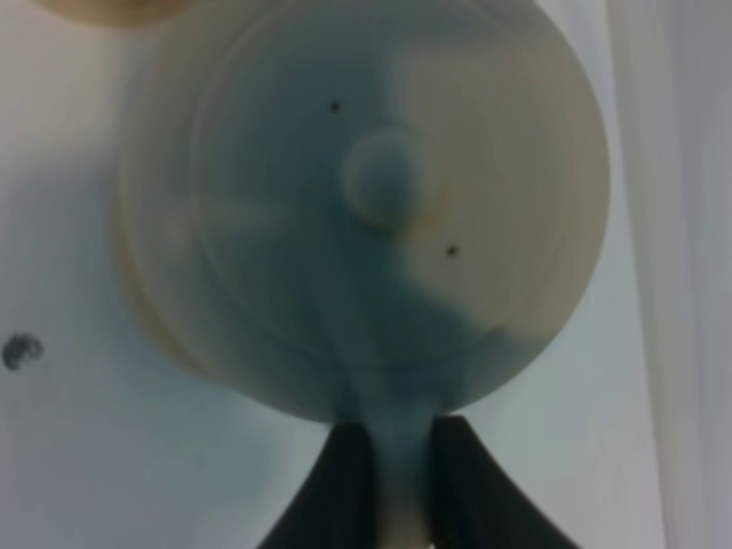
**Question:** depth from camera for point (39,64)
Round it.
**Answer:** 0.17 meters

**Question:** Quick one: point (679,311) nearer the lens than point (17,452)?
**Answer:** No

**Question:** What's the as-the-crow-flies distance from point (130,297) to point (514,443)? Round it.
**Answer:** 0.21 meters

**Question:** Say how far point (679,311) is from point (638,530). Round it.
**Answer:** 0.14 meters

